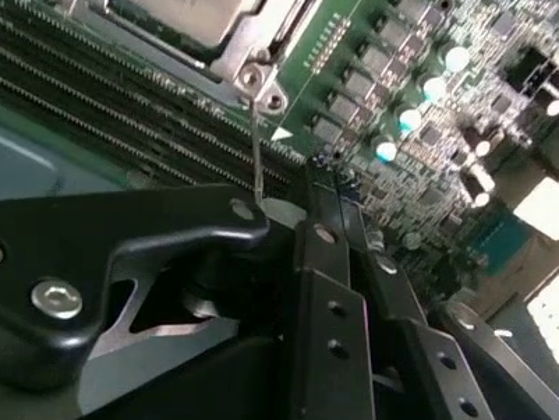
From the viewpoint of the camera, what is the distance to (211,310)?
4.24 inches

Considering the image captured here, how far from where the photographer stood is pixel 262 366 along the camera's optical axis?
0.266 ft

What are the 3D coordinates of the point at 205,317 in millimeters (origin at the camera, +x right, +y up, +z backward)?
(-15, -21, -109)

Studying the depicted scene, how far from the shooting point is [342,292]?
96 mm

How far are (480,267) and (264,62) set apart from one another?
126 mm

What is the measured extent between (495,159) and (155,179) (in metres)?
0.136

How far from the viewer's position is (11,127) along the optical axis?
214 mm

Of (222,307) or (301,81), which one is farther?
(301,81)

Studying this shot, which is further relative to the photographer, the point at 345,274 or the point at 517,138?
the point at 517,138

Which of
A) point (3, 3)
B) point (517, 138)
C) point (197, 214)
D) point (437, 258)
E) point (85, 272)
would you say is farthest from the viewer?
point (437, 258)

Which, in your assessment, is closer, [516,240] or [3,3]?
[3,3]

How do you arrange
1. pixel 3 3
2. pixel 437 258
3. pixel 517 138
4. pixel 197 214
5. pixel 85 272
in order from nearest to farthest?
pixel 85 272
pixel 197 214
pixel 3 3
pixel 517 138
pixel 437 258

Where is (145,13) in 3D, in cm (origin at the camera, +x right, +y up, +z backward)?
(-4.6, 6.7, -19.1)

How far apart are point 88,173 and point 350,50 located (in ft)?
0.369

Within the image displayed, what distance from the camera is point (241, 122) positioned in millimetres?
213

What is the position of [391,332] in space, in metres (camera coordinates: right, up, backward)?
(0.020, -0.022, -0.098)

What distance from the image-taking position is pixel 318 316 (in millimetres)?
86

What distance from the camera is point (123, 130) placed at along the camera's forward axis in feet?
0.702

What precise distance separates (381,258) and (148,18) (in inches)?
4.82

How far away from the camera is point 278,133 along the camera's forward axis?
21.5 centimetres

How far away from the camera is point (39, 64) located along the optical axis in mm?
202

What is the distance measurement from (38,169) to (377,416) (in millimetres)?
172

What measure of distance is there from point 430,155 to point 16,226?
6.78 inches
